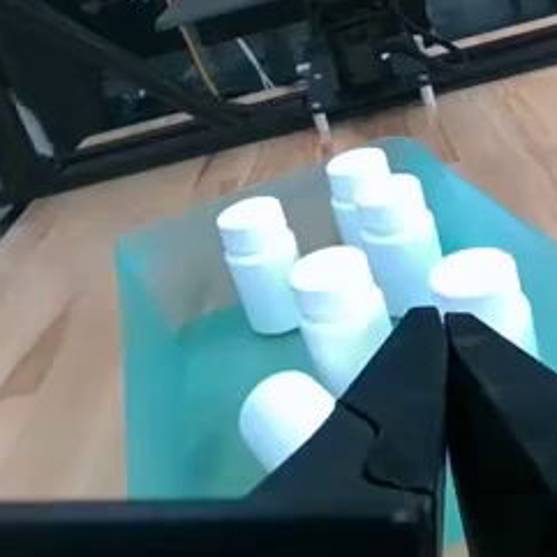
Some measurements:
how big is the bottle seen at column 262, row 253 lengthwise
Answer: ~3 in.
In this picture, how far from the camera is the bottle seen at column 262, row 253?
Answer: ~16 in.
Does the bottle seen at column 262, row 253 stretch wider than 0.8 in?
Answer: Yes.
